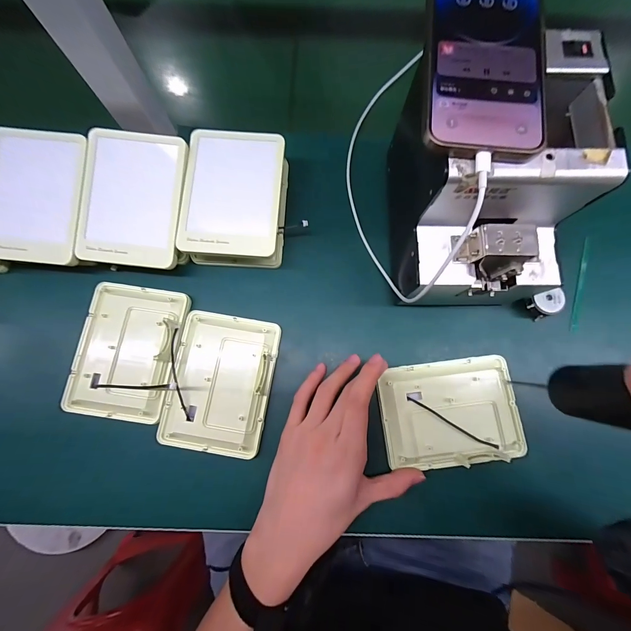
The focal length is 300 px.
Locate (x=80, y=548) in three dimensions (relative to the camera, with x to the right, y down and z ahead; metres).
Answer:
(-0.695, 0.687, 0.887)

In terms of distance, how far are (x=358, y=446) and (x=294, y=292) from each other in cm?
17.4

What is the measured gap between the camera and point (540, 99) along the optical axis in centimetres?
19.8

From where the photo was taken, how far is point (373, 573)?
0.360 meters

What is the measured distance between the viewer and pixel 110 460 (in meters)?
0.587

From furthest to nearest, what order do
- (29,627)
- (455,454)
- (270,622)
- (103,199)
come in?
(29,627) → (103,199) → (455,454) → (270,622)

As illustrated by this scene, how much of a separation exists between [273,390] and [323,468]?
0.318ft

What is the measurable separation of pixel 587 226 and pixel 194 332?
0.460 m

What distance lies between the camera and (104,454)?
594 mm

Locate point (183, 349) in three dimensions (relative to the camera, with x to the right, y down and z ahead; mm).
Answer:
(-135, 35, 307)

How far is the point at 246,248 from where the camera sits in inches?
11.84

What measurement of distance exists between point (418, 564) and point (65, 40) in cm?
65.6

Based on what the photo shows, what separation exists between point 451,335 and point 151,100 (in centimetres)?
40.2

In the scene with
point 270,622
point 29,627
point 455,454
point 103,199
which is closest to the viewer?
point 270,622

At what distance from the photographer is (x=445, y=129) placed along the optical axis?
0.194 meters

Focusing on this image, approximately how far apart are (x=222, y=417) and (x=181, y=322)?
0.345 ft

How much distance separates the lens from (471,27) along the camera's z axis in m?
0.208

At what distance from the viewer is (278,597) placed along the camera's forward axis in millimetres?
239

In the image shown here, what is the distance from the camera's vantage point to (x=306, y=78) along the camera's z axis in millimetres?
404

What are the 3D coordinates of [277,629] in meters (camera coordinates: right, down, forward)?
(-0.030, 0.251, 0.241)

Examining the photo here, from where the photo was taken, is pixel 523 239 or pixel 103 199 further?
pixel 103 199

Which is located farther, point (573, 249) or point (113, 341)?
point (573, 249)
